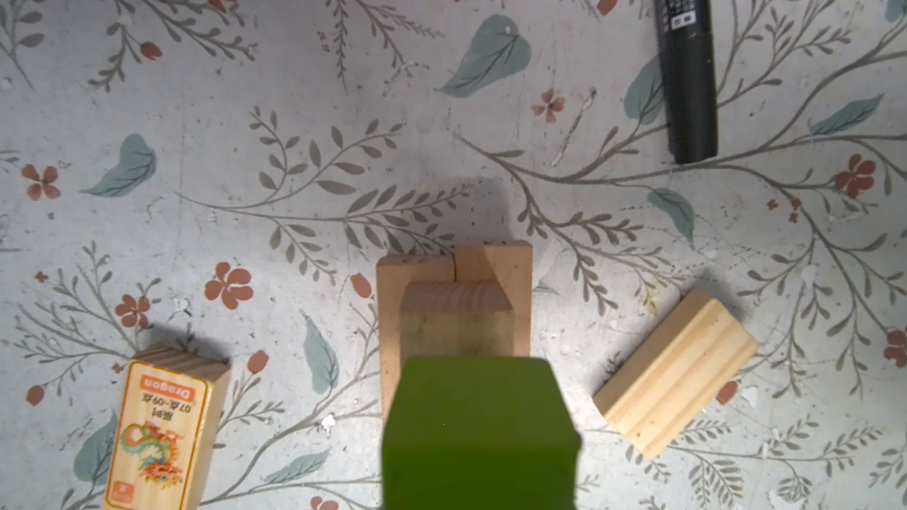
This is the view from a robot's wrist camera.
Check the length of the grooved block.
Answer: ~6.0 centimeters
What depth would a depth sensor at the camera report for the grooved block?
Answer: ~16.3 centimeters
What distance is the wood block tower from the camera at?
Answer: ~10.7 centimeters
